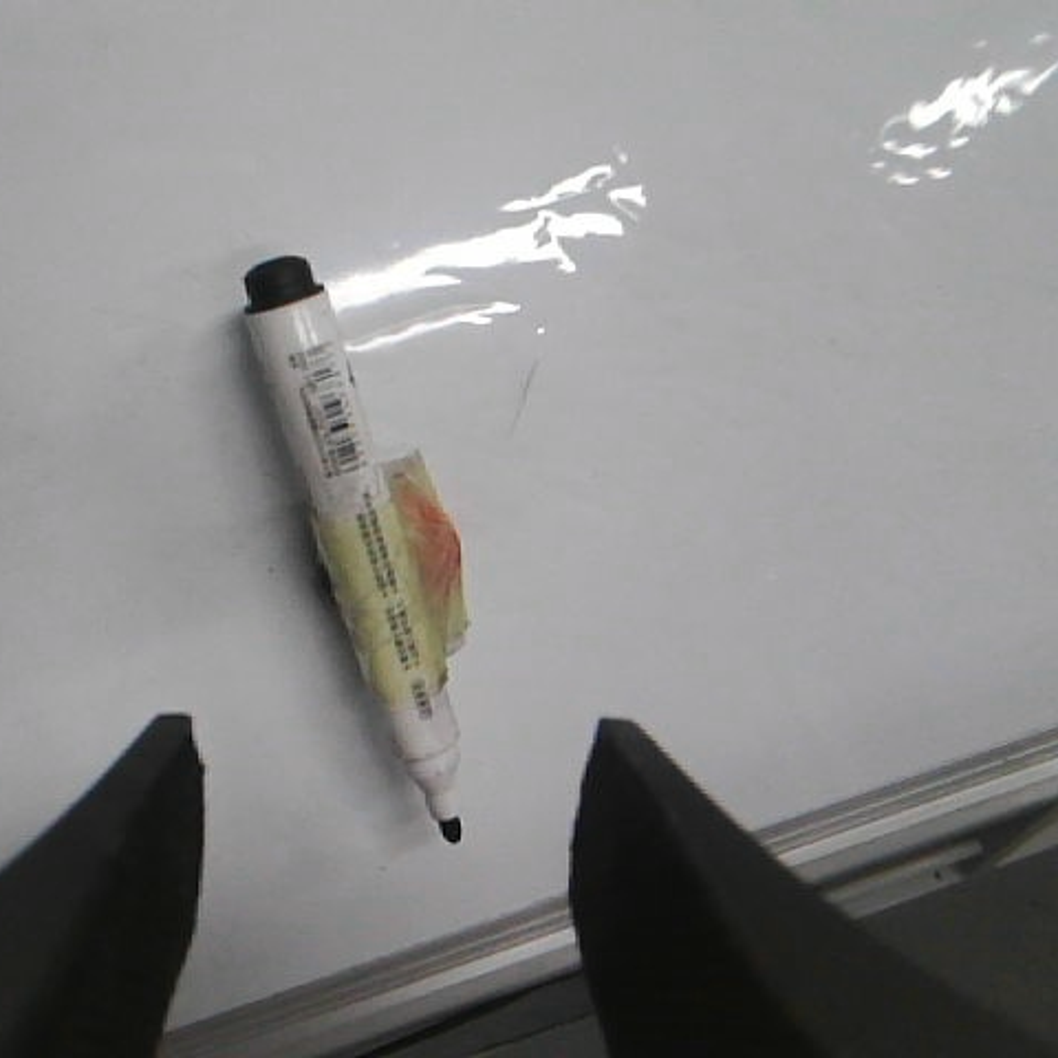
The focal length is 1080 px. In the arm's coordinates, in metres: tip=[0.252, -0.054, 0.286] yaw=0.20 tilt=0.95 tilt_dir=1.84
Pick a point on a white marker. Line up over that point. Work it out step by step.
White marker: pixel (362, 541)
Spot straight below the gripper: (434, 1027)
Offset right in the picture ≈ -0.010 m
Offset up in the picture ≈ 0.070 m
Picture right, in the arm's axes = (cos(yaw), sin(yaw)) = (cos(0.20), sin(0.20)) = (0.980, 0.199)
Picture up, in the arm's axes = (-sin(yaw), cos(yaw)) = (-0.199, 0.980)
Move = offset right · picture right + offset up · picture up = -0.010 · (0.980, 0.199) + 0.070 · (-0.199, 0.980) = (-0.024, 0.067) m
New position = tip + move = (0.252, -0.054) + (-0.024, 0.067) = (0.228, 0.013) m
Length of the move = √((-0.024)² + 0.067²) = 0.071 m
Lined up before the move (within 0.02 m)? 0.071 ≥ 0.02, so no
